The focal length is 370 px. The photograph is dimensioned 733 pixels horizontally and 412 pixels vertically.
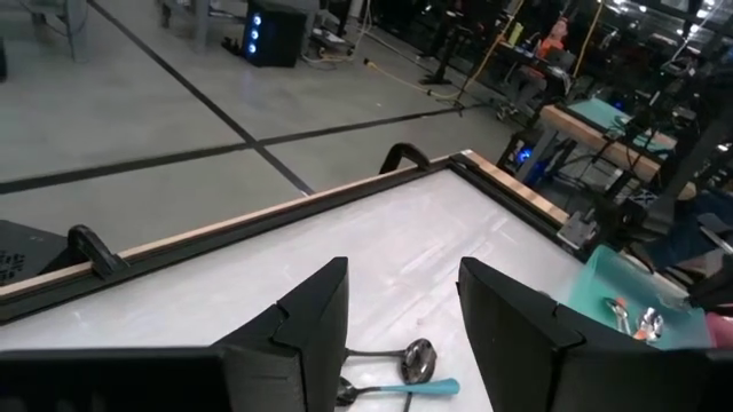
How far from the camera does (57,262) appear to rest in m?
0.672

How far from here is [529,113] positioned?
4322mm

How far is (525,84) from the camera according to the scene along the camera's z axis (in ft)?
14.176

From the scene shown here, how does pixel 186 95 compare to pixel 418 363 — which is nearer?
pixel 418 363

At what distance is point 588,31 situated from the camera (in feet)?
12.344

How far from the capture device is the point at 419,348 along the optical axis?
41.7cm

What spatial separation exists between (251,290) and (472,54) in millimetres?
5141

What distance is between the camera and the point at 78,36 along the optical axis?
2392 mm

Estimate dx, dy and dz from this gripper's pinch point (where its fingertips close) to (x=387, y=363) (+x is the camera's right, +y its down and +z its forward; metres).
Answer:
(0.009, 0.153, 0.305)

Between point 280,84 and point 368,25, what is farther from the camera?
point 368,25

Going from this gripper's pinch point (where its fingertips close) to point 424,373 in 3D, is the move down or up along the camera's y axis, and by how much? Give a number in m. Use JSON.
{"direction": "down", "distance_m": 0.159}

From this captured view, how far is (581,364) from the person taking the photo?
0.054 meters

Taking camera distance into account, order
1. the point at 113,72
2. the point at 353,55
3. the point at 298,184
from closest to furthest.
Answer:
the point at 298,184 → the point at 113,72 → the point at 353,55

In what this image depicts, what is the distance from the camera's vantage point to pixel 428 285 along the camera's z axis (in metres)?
0.536

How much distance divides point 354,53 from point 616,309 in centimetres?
464.4

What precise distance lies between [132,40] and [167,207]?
2087 mm

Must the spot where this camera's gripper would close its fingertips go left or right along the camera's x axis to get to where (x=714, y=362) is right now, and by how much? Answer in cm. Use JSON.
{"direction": "right", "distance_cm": 2.3}

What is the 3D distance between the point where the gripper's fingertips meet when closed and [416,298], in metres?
0.416

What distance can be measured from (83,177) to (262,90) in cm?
162.9

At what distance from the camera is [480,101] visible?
4845mm

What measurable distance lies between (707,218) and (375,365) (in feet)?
1.676

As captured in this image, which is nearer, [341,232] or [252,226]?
[252,226]

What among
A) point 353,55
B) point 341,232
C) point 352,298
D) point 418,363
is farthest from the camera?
point 353,55

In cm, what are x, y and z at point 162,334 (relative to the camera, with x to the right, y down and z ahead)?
(-20.0, 12.0, 35.4)

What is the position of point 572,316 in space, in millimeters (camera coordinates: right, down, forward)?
(38, 20, 69)

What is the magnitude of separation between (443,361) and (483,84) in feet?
16.537

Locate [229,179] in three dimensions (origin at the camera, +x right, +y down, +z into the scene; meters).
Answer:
(-0.741, -0.161, 1.953)
